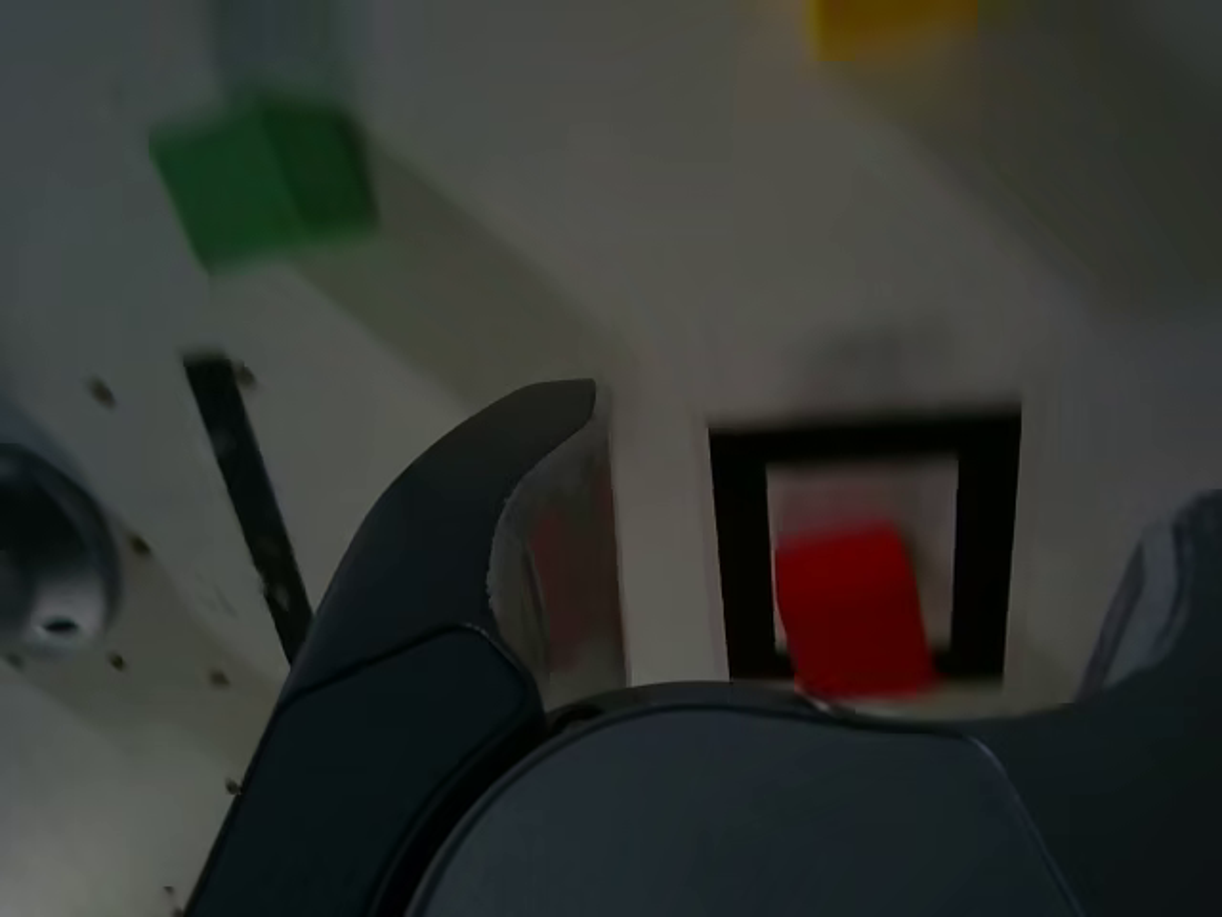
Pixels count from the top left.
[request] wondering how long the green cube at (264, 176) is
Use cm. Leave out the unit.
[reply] 5.8
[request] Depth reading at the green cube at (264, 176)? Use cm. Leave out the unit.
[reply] 20.5
